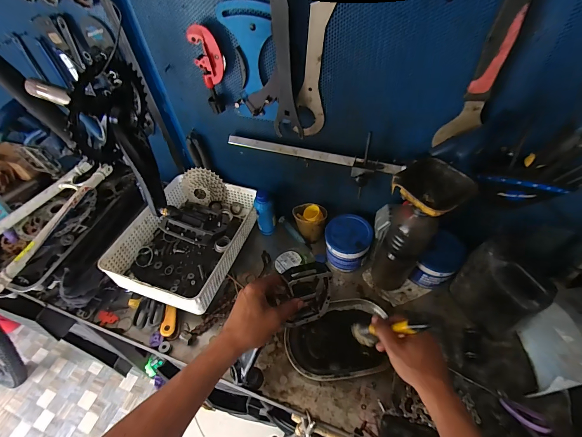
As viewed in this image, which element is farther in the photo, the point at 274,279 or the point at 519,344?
the point at 519,344

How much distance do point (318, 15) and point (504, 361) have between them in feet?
2.24

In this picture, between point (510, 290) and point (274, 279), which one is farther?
point (510, 290)

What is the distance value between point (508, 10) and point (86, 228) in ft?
2.90

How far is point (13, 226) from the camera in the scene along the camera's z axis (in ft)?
2.34

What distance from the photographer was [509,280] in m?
0.51

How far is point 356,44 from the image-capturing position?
459 millimetres

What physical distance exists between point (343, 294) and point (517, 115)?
1.462 ft

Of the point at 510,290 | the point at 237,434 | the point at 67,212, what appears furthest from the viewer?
the point at 237,434

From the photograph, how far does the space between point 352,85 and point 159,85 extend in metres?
0.41

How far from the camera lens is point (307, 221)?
71.2 cm

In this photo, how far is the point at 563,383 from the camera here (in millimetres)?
457

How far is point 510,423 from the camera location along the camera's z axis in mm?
492

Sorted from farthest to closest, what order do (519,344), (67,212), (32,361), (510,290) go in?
(32,361) > (67,212) > (519,344) > (510,290)

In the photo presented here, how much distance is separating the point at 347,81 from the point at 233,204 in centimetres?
45.0

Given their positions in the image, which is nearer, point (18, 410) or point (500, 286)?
point (500, 286)

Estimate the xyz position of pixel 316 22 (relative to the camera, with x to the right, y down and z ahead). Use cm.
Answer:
(3.7, -29.0, 44.6)

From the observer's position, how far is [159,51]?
576mm

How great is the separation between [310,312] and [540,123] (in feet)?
1.43

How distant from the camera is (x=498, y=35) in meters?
0.37

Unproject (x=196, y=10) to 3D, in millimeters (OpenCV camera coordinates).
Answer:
(-158, -345, 496)

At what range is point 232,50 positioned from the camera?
1.707 feet

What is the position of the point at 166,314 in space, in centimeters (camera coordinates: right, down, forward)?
(-27.5, 21.2, 64.6)
